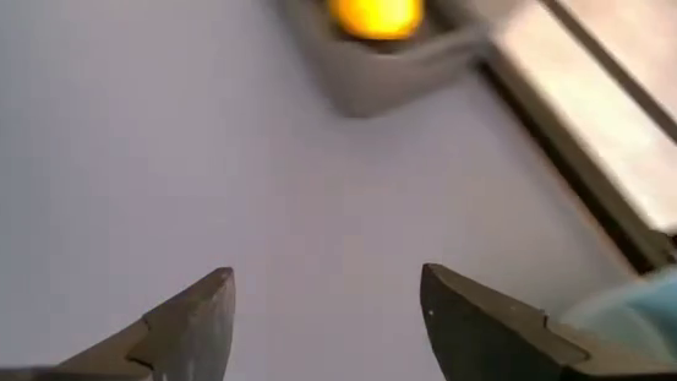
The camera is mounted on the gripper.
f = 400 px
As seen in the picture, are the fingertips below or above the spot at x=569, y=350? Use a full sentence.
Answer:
The fingertips appear above the spot at x=569, y=350 in the picture.
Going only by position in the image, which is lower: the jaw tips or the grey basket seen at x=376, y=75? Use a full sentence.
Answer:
In the image, the jaw tips appear lower than the grey basket seen at x=376, y=75.
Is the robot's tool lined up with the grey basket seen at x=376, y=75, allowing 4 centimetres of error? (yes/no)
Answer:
No
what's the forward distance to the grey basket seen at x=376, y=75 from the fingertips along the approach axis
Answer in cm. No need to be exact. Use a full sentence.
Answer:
The forward distance from the fingertips along the gripper's pointing direction to the grey basket seen at x=376, y=75 is 20 centimetres.
